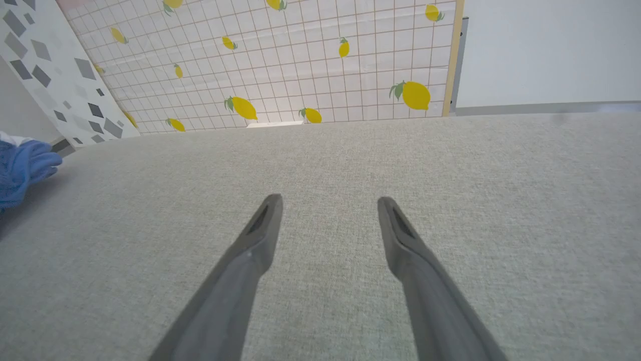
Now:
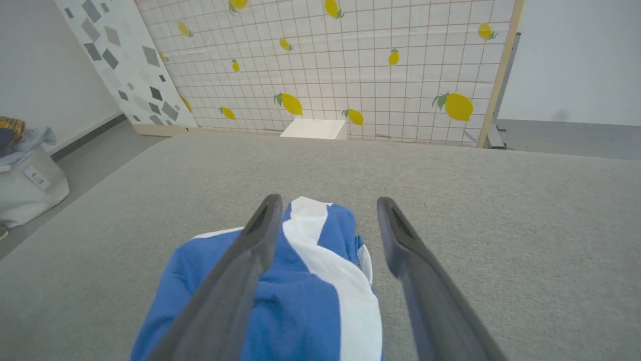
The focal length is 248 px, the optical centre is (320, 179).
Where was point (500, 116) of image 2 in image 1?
[458, 105]
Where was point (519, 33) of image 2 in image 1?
[466, 17]
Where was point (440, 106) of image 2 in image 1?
[398, 96]
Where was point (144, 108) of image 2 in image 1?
[85, 127]
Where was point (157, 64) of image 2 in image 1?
[93, 77]
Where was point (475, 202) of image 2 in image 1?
[435, 166]
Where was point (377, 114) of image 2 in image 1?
[335, 111]
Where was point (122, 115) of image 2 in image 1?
[64, 139]
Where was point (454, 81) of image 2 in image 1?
[408, 69]
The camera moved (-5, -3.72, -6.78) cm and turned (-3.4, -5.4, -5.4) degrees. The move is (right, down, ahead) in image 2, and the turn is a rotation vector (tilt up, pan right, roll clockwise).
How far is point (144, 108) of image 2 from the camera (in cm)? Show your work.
In image 1: (85, 127)
Lens distortion: too large to triangulate
Depth by eye ≈ 126.9 cm
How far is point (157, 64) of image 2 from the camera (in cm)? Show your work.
In image 1: (93, 77)
Lens distortion: too large to triangulate
Depth by eye ≈ 104.0 cm
